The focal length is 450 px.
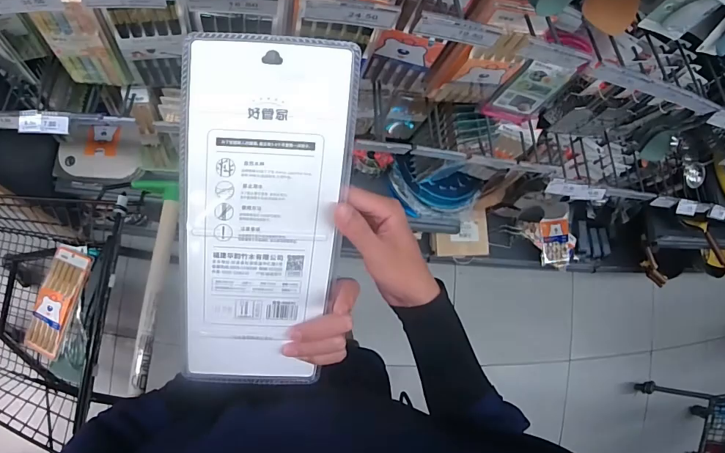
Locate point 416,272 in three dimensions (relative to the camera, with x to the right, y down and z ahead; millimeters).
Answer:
(47, 39, 386)

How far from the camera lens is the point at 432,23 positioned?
1.517ft

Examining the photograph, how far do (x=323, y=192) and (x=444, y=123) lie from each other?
2.360ft

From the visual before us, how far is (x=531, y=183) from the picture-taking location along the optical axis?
57.27 inches

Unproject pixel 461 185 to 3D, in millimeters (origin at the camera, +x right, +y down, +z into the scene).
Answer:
(307, -119, 1366)

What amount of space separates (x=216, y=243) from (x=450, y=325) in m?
0.232

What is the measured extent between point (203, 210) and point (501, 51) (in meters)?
0.535

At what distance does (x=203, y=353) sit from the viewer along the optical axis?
0.387 meters

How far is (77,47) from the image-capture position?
1.808 ft

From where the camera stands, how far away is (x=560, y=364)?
1877 mm

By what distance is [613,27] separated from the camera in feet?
1.743

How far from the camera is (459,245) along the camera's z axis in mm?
1602

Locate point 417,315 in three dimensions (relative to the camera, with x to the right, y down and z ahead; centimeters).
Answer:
(5.4, 8.4, 42.7)

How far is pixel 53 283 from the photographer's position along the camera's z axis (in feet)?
3.255

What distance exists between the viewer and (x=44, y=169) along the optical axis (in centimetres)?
104.7

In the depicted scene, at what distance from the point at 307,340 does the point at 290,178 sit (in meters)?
0.144
